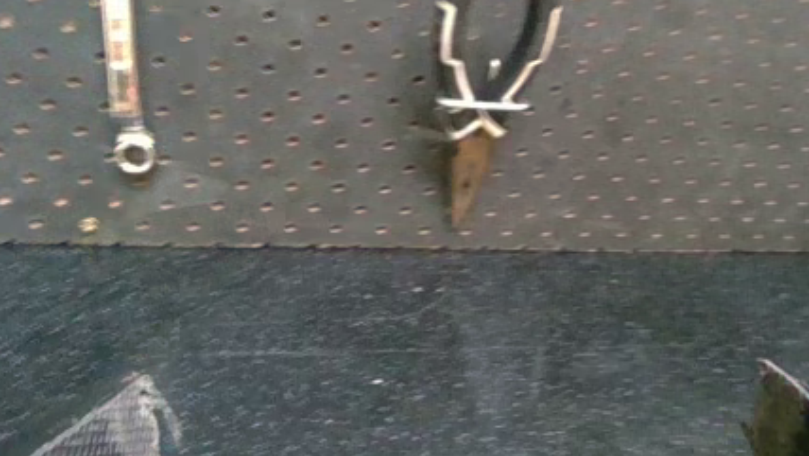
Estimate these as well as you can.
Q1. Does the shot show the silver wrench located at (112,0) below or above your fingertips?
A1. Above.

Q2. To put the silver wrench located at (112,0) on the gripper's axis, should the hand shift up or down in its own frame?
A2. Up.

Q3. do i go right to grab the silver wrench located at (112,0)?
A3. Nope.

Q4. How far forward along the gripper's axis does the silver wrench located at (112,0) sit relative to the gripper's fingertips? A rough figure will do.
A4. 8 in.

